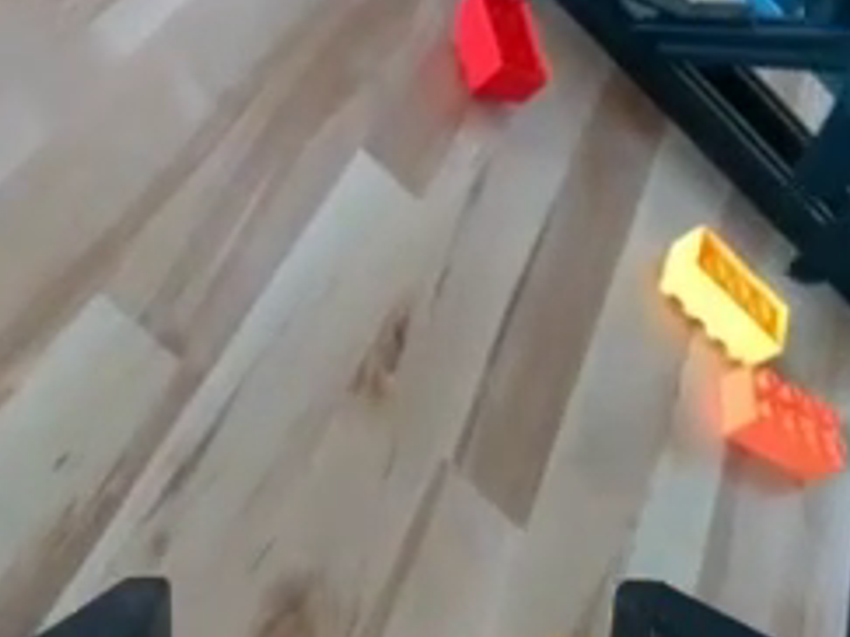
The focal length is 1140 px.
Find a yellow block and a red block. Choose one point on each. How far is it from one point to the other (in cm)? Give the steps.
Yellow block: pixel (708, 285), depth ≈ 52.3 cm
Red block: pixel (498, 43), depth ≈ 49.5 cm
Difference in the image plane ≈ 14.4 cm
Depth difference = 52.3 - 49.5 = 2.8 cm
Straight-line distance = √(difference in the image plane² + depth difference²) = √(14.4² + 2.8²) = 14.7 cm
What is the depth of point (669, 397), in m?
0.503
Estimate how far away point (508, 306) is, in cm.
46.4
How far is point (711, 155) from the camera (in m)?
0.608
